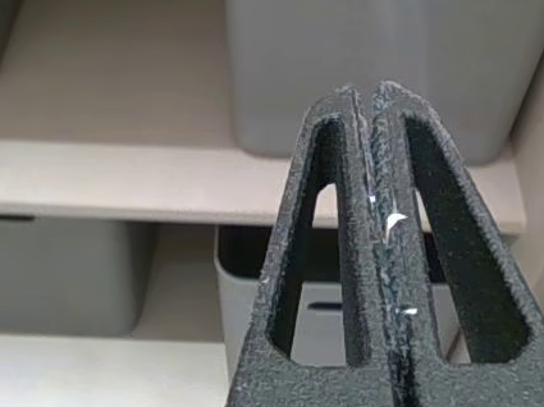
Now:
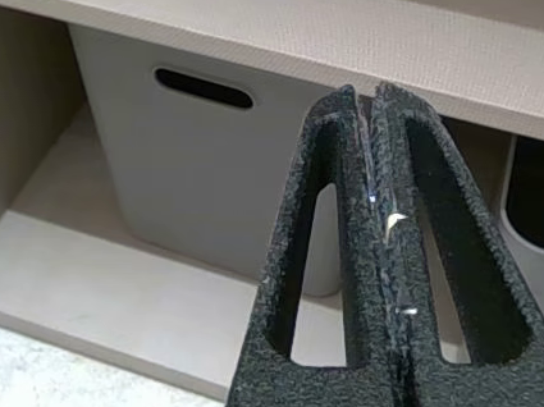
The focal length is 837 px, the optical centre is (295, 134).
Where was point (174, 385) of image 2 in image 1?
out of view
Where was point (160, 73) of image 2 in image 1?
out of view
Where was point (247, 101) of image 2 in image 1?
[30, 213]
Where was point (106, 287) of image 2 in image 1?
out of view
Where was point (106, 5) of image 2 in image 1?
out of view
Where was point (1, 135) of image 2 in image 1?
out of view
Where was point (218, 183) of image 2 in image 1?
[21, 272]
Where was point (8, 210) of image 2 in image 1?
out of view
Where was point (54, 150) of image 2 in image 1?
out of view
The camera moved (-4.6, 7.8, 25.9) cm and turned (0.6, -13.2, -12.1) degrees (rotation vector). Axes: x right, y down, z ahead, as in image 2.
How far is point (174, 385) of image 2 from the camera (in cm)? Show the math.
Same point in image 1: out of view, so can't triangulate
Depth ~ 78.1 cm
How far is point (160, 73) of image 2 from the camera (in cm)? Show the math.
Same point in image 1: out of view, so can't triangulate
Depth ~ 63.5 cm
